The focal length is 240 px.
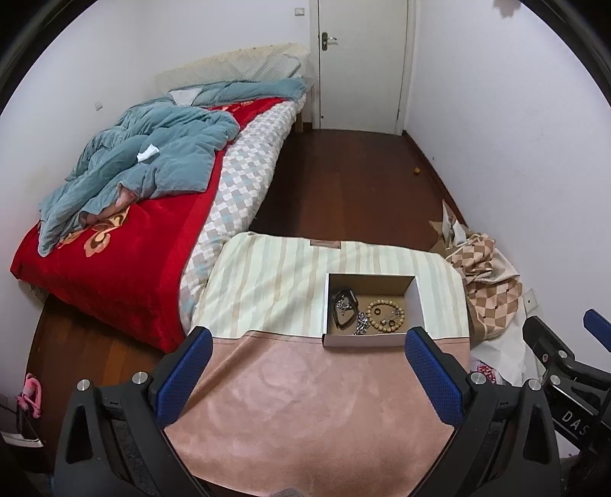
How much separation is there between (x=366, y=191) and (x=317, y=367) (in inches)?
50.83

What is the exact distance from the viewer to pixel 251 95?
1.401m

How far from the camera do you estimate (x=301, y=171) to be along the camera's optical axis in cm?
161.2

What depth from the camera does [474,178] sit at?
3.340 feet

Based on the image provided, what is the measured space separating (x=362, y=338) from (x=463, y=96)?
59.39 inches

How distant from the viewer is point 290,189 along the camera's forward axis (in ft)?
4.815

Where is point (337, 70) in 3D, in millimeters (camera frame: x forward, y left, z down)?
(1619, -273, -1729)

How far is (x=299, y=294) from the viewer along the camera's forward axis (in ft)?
1.525

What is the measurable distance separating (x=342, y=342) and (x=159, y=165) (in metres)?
0.758

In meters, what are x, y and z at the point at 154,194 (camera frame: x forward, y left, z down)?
(0.646, 0.512, -0.219)

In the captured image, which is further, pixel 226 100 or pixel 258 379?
pixel 226 100

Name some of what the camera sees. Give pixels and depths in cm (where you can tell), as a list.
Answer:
- dark band (344, 310)
- shut door (363, 65): 154.6 cm
- open cardboard box (418, 302): 39.9 cm
- wooden bead bracelet (386, 315)
- bed (134, 214): 58.9 cm
- silvery chain (361, 325)

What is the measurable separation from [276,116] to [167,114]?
2.004 ft

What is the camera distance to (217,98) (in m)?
1.465

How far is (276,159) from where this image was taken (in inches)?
36.40

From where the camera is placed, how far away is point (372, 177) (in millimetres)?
1553

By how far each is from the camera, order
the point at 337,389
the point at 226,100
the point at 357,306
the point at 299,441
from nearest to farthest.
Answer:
the point at 299,441
the point at 337,389
the point at 357,306
the point at 226,100

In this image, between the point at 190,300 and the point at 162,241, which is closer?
the point at 190,300
